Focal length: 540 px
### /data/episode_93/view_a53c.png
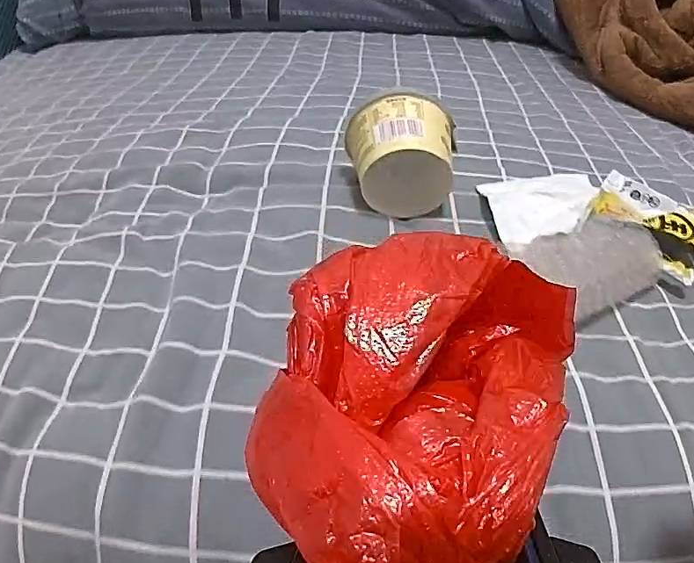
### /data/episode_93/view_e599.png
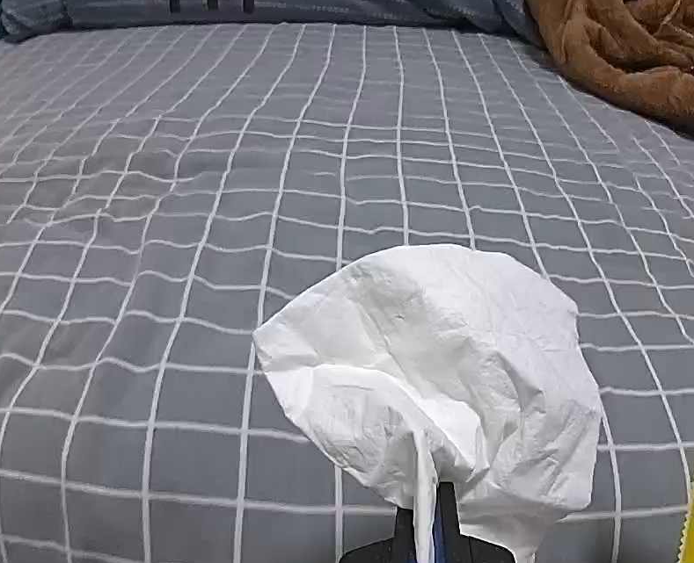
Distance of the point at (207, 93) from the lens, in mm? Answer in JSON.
{"result_mm": 610}
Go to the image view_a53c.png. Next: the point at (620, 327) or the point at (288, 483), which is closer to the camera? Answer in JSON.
{"result": "point at (288, 483)"}
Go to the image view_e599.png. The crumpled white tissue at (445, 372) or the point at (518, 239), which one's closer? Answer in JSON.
{"result": "crumpled white tissue at (445, 372)"}
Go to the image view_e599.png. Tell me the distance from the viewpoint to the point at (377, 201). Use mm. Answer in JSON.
{"result_mm": 432}
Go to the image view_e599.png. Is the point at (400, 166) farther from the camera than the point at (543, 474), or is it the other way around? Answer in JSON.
{"result": "point at (400, 166)"}
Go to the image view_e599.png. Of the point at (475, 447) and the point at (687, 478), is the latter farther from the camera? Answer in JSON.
{"result": true}
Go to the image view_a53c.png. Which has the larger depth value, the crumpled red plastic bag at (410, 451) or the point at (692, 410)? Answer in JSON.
{"result": "point at (692, 410)"}
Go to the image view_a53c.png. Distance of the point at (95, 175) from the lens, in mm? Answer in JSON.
{"result_mm": 452}
